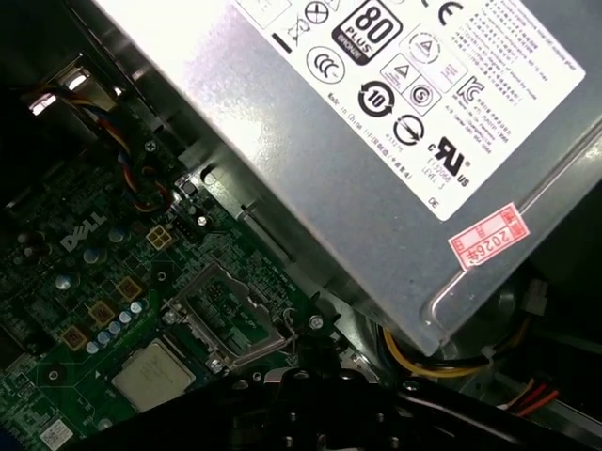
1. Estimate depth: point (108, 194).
Its depth is about 203 millimetres.
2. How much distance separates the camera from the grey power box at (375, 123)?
It's 69 millimetres away.
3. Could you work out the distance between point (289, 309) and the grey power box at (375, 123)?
~155 millimetres
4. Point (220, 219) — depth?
Close to 209 millimetres.
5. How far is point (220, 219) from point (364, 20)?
Close to 154 millimetres.
